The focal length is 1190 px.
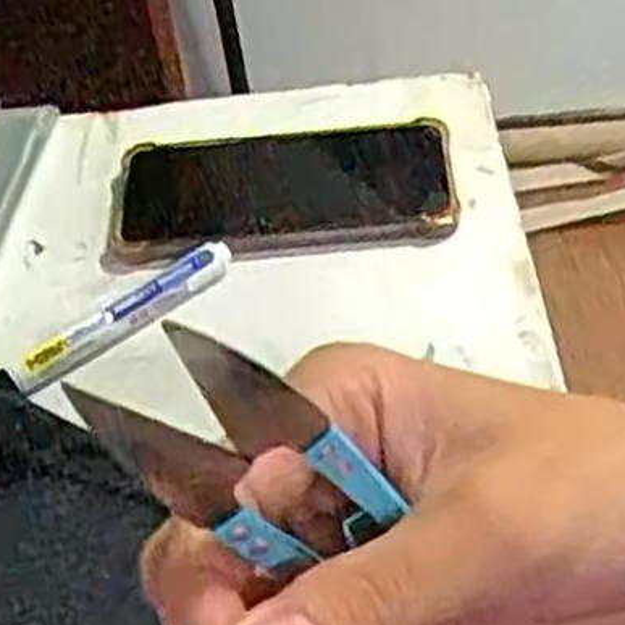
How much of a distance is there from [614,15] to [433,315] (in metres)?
1.371

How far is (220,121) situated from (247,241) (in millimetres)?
102

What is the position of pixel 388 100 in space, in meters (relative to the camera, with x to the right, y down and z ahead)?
(0.040, -0.110, 0.619)

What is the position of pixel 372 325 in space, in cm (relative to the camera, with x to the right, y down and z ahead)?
(2.7, 0.6, 53.4)

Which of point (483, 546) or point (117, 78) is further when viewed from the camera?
point (117, 78)

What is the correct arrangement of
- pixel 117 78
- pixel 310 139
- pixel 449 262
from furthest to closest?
pixel 117 78 > pixel 310 139 > pixel 449 262

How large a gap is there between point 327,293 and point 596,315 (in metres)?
1.218

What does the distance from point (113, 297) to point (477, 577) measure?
1.239 ft

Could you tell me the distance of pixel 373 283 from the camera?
1.778 ft

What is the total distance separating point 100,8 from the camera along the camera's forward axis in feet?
4.441

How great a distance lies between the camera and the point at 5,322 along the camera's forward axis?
556mm

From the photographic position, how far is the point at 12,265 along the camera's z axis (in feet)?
1.896

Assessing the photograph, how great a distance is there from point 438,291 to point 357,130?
0.388 ft

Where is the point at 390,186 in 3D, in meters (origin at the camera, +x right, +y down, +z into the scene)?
(0.037, -0.061, 0.573)

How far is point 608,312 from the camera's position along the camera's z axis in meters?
1.702

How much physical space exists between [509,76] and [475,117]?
117.7 cm

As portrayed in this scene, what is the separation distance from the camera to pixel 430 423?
0.753 feet

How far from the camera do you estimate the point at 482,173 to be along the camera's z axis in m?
0.586

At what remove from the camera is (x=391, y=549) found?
204mm

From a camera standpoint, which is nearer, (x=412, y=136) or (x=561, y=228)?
(x=412, y=136)

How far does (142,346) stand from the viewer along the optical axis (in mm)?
532

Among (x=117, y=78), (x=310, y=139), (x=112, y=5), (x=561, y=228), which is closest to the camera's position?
(x=310, y=139)
